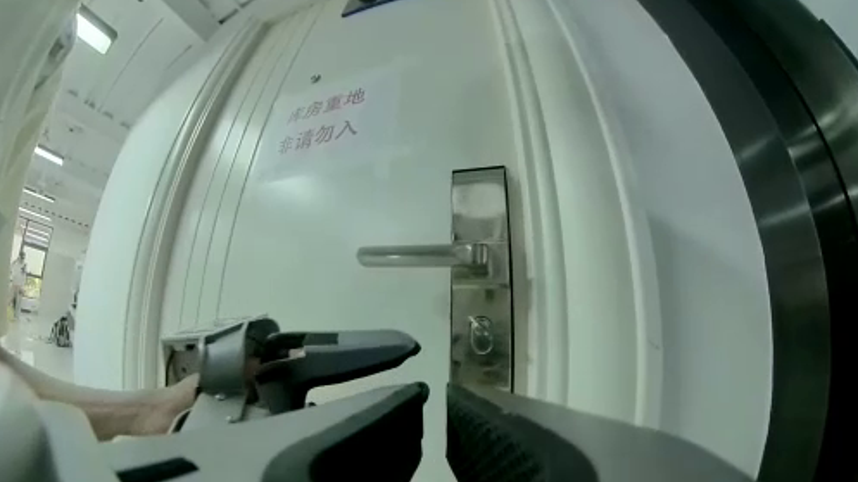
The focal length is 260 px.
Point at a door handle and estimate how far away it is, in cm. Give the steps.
Pixel: (472, 256)
Opposite edges: (358, 258), (489, 258)
Apparent span = 489 - 358 = 131 px
True span ≈ 13.0 cm
Distance = focal length × true span / apparent span = 260 × 13.0 / 131 = 25.8 cm
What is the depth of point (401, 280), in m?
0.315
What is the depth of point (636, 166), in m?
0.245
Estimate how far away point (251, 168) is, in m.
0.457
